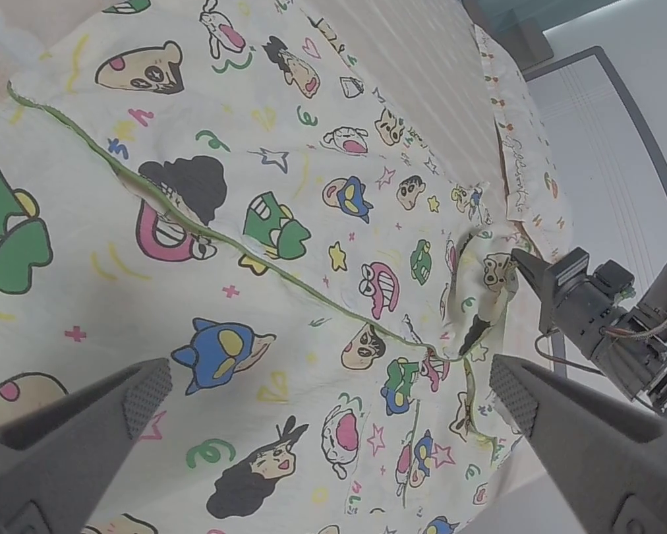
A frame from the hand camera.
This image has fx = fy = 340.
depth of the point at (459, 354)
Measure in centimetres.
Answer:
35.4 cm
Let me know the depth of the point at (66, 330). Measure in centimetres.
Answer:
11.7 cm
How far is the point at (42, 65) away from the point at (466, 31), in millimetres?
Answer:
1137 mm
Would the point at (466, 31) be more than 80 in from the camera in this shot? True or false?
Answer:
false
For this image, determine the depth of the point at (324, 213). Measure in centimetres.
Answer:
23.8 cm
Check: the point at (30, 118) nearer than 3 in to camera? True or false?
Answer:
false
